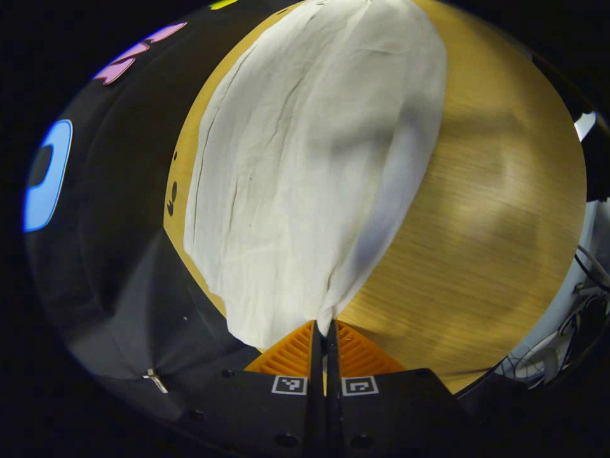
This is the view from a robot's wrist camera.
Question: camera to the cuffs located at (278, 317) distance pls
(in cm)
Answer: roughly 17.1 centimetres

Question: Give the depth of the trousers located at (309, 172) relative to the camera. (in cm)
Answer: roughly 14.1 centimetres

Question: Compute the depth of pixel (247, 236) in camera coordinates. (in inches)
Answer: roughly 7.7 inches

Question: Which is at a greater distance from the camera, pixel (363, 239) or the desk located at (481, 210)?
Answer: pixel (363, 239)

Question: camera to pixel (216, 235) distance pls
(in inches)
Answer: roughly 10.0 inches

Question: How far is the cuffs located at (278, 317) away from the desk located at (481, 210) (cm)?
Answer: roughly 18.3 centimetres

